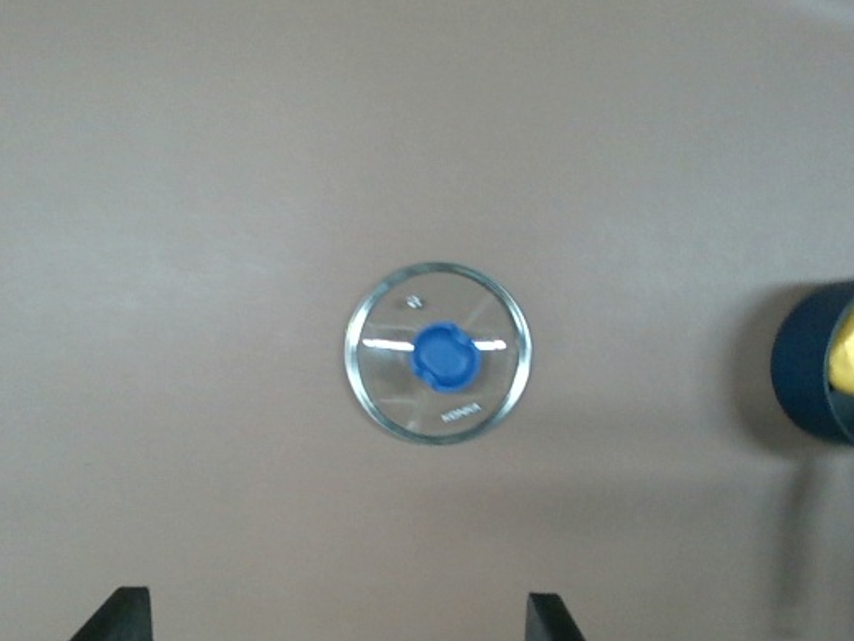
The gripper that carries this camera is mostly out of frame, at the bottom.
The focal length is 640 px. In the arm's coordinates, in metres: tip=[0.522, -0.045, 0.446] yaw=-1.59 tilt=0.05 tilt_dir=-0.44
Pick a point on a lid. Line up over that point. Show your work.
Lid: at (437, 352)
Spot straight below the gripper: (361, 431)
Offset right in the picture ≈ 0.068 m
Offset up in the picture ≈ 0.074 m
Picture right, in the arm's axes = (cos(yaw), sin(yaw)) = (cos(-1.59), sin(-1.59)) = (-0.019, -1.000)
Picture up, in the arm's axes = (-sin(yaw), cos(yaw)) = (1.000, -0.019)
Move = offset right · picture right + offset up · picture up = 0.068 · (-0.019, -1.000) + 0.074 · (1.000, -0.019) = (0.073, -0.069) m
New position = tip + move = (0.522, -0.045) + (0.073, -0.069) = (0.595, -0.114) m
Distance to move = √(0.073² + (-0.069)²) = 0.100 m
Lined up before moving (within 0.02 m)? 0.100 ≥ 0.02, so no
